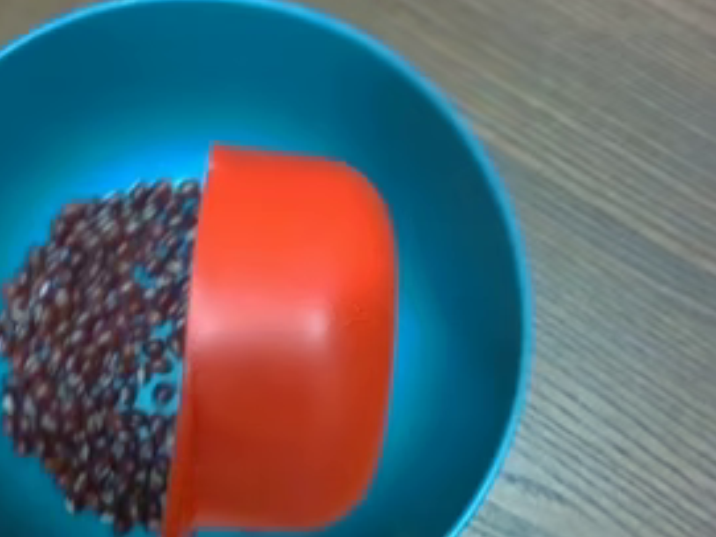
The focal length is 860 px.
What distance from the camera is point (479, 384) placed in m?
0.223

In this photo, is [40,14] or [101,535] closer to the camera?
[101,535]

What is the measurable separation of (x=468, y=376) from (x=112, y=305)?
0.108 meters

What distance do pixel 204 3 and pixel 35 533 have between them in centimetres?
15.1

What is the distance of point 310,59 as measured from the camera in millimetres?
233

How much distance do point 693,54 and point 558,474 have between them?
166 mm

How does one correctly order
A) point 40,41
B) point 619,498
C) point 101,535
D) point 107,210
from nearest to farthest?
point 40,41
point 101,535
point 107,210
point 619,498

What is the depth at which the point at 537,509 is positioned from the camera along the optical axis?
0.302 metres

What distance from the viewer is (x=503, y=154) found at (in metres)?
0.335

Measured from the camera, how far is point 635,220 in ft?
1.096

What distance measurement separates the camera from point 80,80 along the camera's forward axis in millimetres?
235

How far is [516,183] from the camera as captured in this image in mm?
333

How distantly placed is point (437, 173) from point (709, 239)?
14.6 centimetres

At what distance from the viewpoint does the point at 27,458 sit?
24.2 cm

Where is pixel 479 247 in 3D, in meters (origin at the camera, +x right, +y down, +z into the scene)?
(0.029, -0.005, 0.225)

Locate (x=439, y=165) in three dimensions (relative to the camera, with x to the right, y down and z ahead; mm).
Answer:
(20, -26, 230)

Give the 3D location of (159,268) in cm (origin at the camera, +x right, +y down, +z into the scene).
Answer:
(-6.2, 0.0, 26.2)

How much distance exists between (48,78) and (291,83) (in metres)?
0.067

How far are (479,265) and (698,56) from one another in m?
0.176

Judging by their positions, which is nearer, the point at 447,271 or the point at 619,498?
the point at 447,271

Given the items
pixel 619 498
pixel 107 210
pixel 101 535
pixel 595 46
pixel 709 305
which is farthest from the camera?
pixel 595 46

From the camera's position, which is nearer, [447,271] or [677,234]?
[447,271]

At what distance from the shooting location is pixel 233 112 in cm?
25.8
